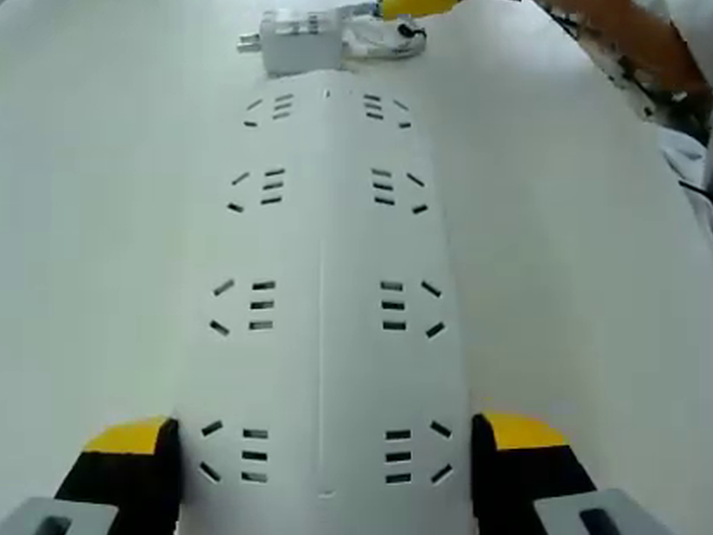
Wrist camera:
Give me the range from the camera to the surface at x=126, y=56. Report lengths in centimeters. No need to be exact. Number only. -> 21
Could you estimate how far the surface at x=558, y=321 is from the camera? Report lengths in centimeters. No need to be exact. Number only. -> 14
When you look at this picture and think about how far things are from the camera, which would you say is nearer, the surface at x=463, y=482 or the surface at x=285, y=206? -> surface at x=463, y=482
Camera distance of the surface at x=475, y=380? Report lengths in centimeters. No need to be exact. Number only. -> 13
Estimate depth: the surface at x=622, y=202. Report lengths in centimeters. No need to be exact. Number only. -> 18
